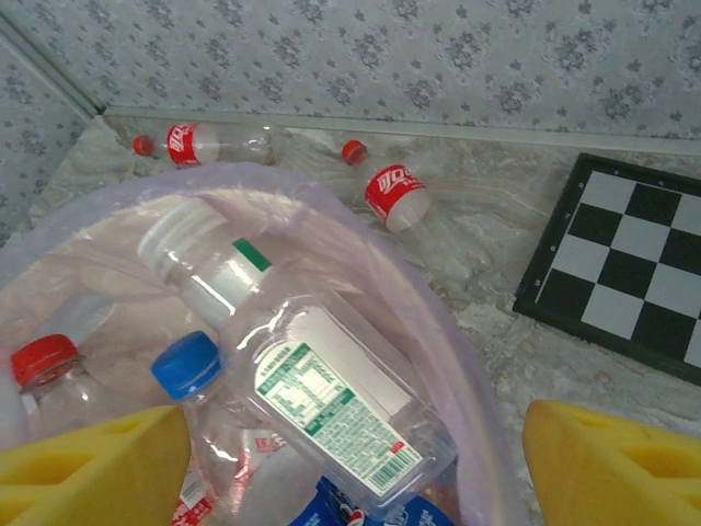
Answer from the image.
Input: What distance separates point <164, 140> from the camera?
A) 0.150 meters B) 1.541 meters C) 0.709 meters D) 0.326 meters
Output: C
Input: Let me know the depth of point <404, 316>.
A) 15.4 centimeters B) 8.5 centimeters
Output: A
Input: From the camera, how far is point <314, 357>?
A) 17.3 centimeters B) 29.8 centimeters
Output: A
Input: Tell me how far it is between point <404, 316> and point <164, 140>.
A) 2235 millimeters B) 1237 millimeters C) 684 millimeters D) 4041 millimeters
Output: C
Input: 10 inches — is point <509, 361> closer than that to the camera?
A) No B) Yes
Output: A
